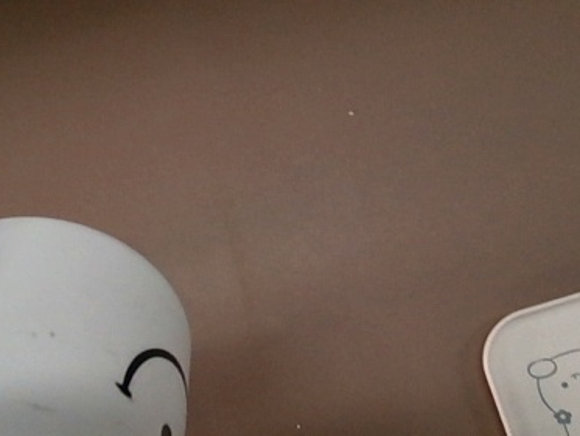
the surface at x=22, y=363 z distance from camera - 11 cm.
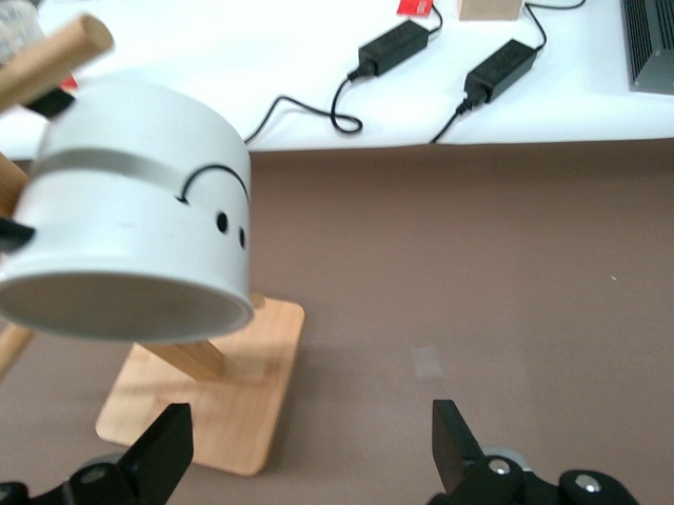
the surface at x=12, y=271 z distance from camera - 12 cm.
